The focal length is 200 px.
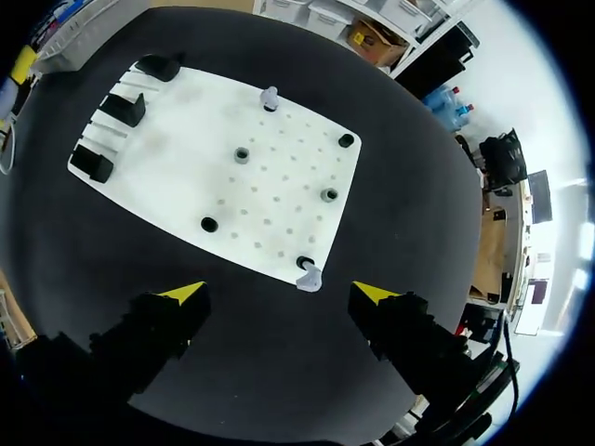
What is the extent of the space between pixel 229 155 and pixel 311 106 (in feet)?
0.343

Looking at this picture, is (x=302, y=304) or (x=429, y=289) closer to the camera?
(x=302, y=304)

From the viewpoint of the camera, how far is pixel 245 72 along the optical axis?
172 millimetres

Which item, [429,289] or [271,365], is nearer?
[271,365]

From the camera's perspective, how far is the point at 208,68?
16.2 cm

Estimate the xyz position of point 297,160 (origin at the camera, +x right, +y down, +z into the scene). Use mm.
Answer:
(10, -49, 167)

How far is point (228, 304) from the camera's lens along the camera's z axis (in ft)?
0.485

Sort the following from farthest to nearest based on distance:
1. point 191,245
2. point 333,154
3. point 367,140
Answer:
1. point 367,140
2. point 333,154
3. point 191,245

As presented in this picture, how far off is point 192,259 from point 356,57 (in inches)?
13.61

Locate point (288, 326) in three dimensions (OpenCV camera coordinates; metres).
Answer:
(0.002, 0.099, 0.158)

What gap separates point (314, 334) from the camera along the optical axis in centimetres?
16.3

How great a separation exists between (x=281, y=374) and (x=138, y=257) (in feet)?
0.578

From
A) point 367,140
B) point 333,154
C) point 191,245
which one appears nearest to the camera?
point 191,245

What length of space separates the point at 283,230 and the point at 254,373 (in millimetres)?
147

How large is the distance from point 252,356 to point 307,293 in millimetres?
82

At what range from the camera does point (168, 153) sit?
0.462 ft

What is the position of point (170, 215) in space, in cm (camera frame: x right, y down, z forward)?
(-9.2, -0.1, 13.8)

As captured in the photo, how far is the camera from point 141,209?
0.132 metres

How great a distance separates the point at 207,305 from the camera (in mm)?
99

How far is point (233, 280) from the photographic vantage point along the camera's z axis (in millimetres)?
151

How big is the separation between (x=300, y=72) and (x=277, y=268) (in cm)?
21.8

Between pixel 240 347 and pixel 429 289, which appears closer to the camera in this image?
pixel 240 347

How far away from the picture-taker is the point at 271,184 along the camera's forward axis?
0.159 m
